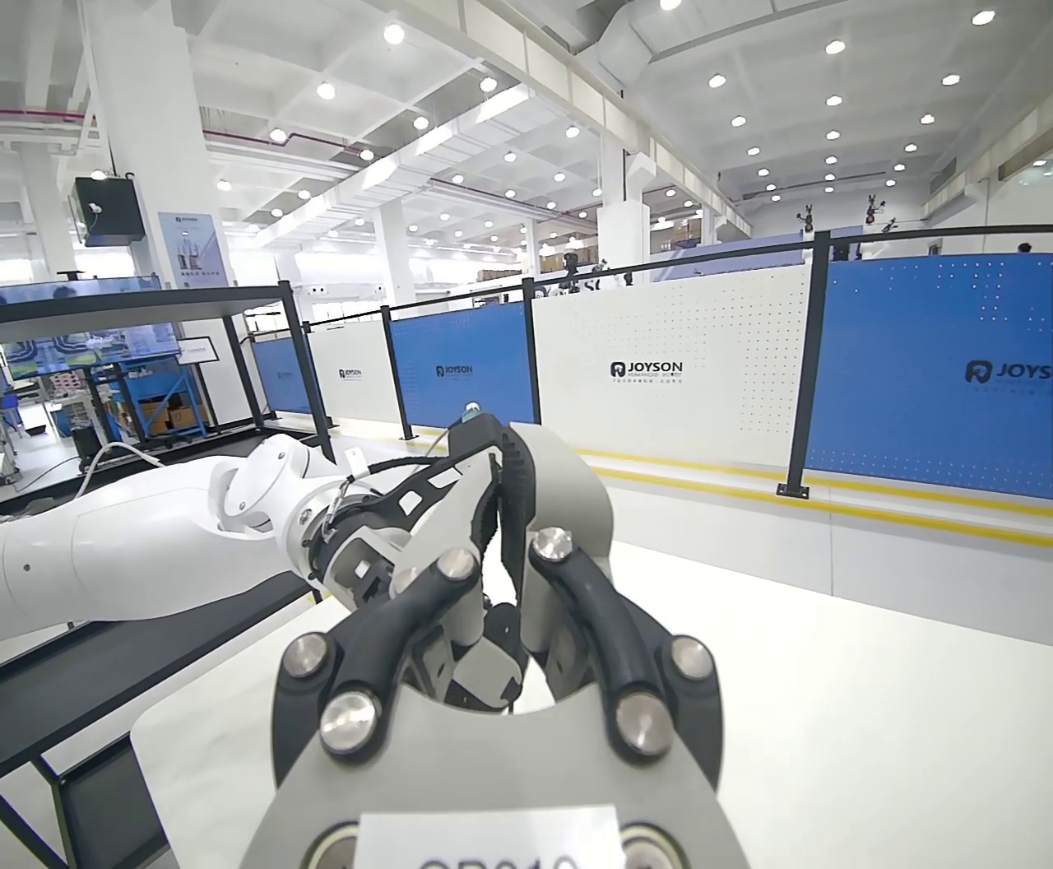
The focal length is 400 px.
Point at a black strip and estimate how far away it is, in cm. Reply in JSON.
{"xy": [820, 257], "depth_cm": 144.3}
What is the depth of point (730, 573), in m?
0.532
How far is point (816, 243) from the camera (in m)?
1.431
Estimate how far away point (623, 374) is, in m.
2.025
